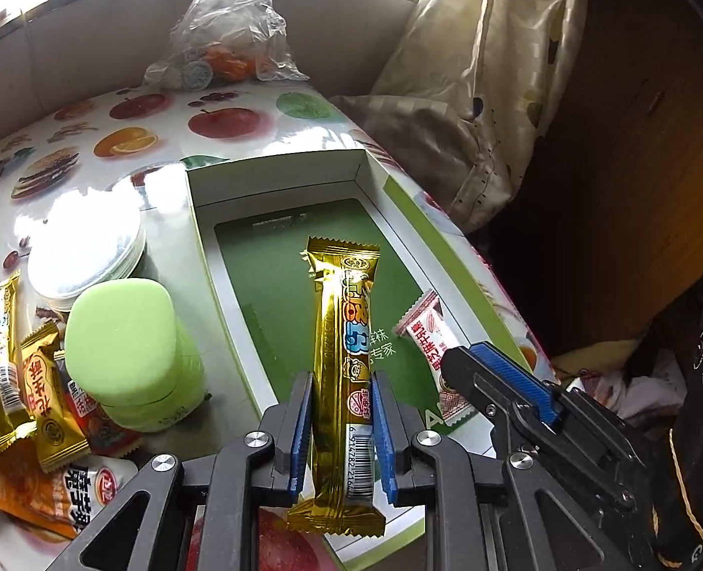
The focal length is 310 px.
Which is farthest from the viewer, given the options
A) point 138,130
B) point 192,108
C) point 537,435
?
point 192,108

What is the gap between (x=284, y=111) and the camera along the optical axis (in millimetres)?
328

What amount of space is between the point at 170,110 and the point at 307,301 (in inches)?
12.52

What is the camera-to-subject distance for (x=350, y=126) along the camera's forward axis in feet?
1.107

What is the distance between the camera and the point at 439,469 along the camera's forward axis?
6.4 cm

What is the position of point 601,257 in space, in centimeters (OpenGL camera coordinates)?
(63.8, 8.1, -59.2)

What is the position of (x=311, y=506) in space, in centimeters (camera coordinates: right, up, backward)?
(-1.3, -7.7, -8.7)

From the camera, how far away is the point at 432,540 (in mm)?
48

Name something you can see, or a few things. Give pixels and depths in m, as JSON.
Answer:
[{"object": "long gold bar", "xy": [343, 377], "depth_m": 0.107}, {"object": "box", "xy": [286, 177], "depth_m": 0.225}, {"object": "small white packet", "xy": [428, 339], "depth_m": 0.165}]

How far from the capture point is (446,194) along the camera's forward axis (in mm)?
558

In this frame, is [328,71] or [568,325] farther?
[568,325]

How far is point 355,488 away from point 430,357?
8.8cm

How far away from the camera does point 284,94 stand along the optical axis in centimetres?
35.9

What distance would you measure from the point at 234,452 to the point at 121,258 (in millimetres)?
96

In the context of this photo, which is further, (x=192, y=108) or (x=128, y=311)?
(x=192, y=108)

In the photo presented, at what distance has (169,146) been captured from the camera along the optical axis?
0.805 ft

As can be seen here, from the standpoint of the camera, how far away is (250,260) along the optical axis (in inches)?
7.47

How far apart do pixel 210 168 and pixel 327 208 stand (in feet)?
0.310
